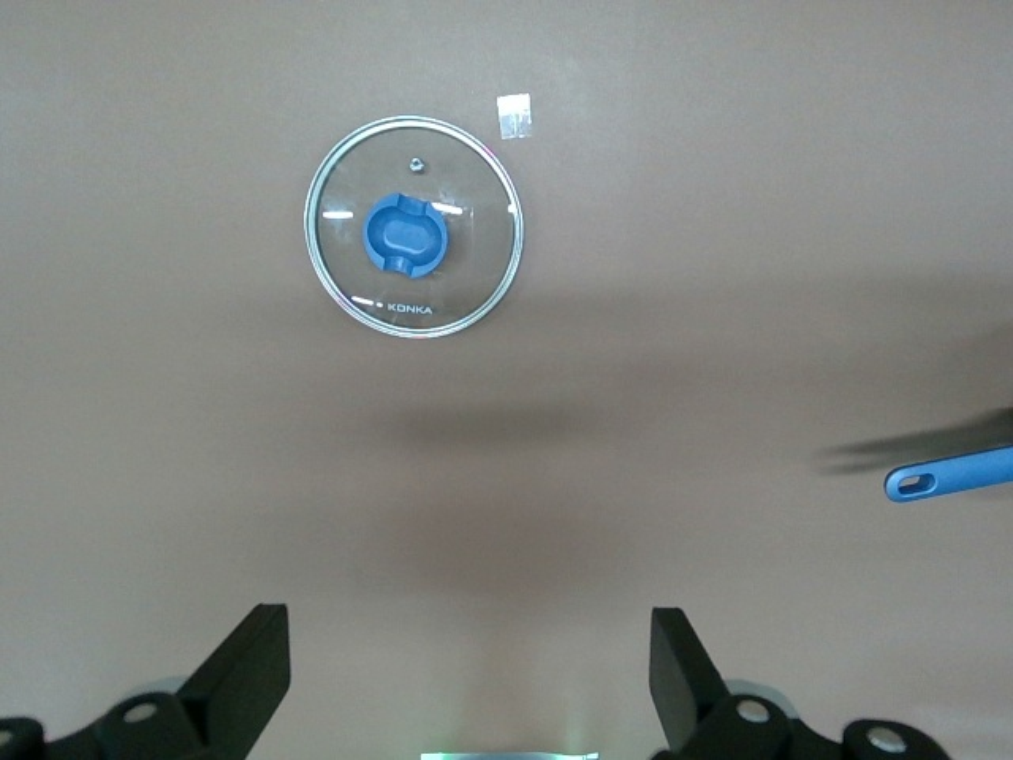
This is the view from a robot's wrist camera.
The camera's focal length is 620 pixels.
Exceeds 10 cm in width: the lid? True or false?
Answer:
True
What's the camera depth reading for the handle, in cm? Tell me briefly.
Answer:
47.2 cm, roughly.
